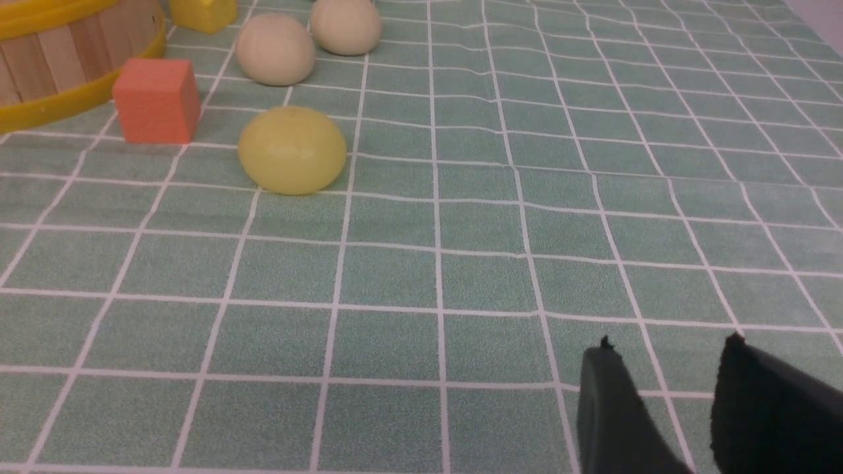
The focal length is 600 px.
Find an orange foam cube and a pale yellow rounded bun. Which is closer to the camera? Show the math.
Orange foam cube: pixel (153, 93), depth: about 32.5 cm
Pale yellow rounded bun: pixel (273, 45), depth: about 39.2 cm
Depths: 32.5 < 39.2
Closer to the camera: orange foam cube
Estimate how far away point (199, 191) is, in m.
0.320
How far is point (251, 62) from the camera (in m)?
0.396
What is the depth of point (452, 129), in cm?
38.5
